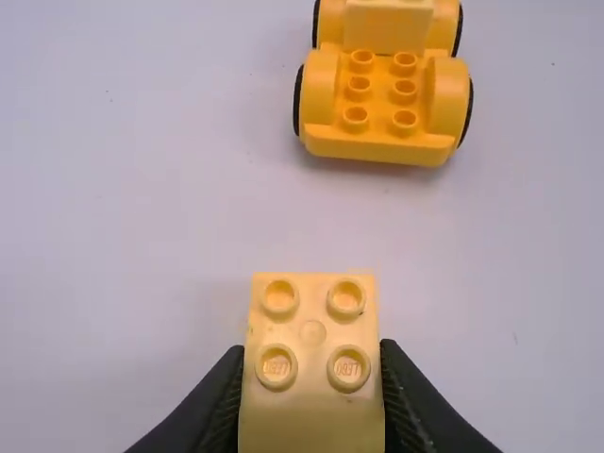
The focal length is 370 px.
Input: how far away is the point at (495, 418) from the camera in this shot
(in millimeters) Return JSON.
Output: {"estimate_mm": 98}
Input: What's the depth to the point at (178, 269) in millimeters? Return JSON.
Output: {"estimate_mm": 122}
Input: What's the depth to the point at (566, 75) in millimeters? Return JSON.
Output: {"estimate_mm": 169}
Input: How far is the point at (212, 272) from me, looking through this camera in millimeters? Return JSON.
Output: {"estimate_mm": 121}
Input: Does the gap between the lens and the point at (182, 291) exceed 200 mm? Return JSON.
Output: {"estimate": false}
